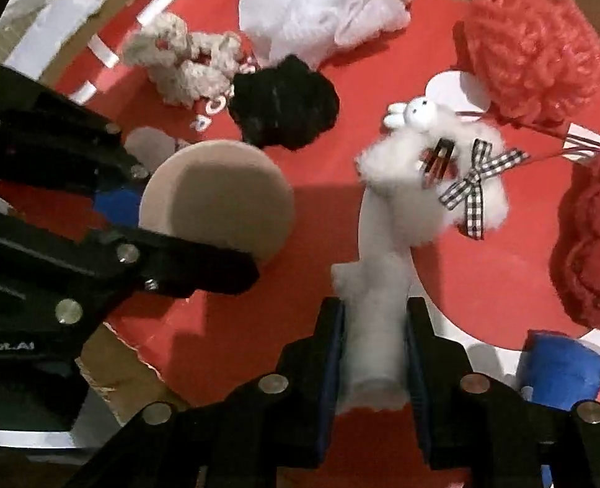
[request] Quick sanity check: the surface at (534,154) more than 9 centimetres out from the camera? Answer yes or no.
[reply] Yes.
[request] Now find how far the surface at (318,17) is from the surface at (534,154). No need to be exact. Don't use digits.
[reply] Eleven centimetres.
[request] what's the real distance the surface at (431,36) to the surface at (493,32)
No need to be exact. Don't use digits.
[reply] Six centimetres.
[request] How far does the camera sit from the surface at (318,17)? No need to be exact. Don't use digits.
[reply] Fourteen centimetres.
